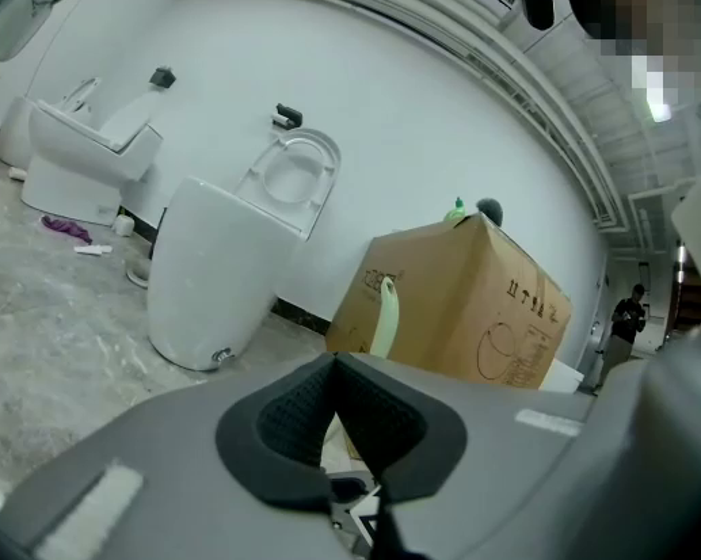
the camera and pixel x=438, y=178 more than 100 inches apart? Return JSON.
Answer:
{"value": false}
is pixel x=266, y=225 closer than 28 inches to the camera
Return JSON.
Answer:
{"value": true}
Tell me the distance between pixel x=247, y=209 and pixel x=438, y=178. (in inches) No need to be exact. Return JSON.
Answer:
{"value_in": 52}
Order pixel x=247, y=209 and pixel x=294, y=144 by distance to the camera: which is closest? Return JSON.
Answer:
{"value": "pixel x=247, y=209"}
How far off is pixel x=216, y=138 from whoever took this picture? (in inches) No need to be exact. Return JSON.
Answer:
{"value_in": 36}
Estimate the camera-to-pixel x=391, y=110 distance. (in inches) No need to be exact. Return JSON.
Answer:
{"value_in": 43}
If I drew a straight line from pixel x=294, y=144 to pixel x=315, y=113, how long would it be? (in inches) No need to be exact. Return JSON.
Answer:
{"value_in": 18}
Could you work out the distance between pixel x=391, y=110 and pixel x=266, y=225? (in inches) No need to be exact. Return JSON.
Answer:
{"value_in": 53}
